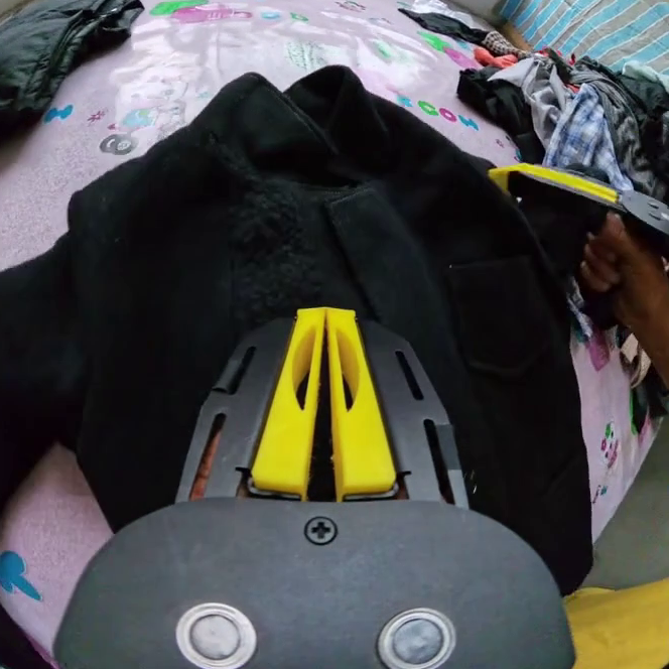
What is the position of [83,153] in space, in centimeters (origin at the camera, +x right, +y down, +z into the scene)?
(-26.1, -18.6, 18.0)

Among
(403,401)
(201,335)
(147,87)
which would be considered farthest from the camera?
(147,87)

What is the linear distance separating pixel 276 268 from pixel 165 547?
0.589 ft

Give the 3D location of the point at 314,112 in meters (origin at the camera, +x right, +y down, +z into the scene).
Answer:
(-0.016, -0.216, 0.223)

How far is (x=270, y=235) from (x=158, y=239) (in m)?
0.080

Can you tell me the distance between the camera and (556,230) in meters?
0.240

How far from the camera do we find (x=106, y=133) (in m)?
0.190

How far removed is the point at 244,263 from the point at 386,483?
171mm

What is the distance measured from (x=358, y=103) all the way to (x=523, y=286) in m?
0.240

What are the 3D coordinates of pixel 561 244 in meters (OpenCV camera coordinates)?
(0.248, -0.091, 0.240)

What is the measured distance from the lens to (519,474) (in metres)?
0.242

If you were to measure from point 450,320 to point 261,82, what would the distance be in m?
0.290

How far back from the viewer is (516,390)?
0.246 metres

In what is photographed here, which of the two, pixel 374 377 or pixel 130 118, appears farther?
pixel 130 118

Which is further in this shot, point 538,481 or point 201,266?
point 538,481

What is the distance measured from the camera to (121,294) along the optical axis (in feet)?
0.443

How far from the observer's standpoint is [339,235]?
0.212 metres

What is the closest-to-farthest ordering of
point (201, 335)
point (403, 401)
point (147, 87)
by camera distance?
point (403, 401) → point (201, 335) → point (147, 87)

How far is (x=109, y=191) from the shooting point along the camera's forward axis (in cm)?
13.1

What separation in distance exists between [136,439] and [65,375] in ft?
0.181

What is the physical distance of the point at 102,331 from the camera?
0.413 ft

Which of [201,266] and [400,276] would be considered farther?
[400,276]

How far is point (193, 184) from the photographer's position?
0.167m
